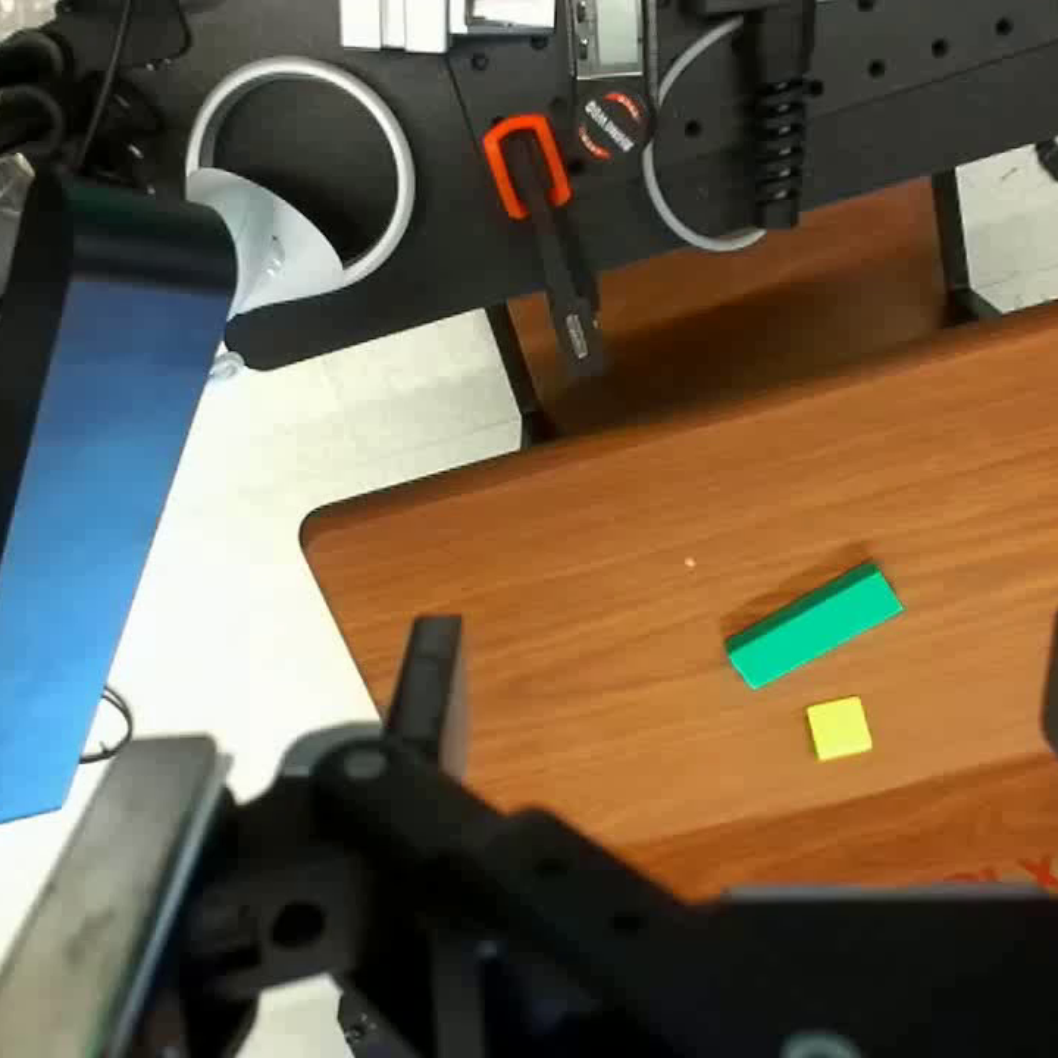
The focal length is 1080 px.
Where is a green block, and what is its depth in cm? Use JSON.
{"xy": [850, 604], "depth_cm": 55.7}
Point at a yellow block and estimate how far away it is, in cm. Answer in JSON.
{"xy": [836, 717], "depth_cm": 59.9}
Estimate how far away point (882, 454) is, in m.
0.531
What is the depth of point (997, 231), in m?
1.272
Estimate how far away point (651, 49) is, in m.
0.417
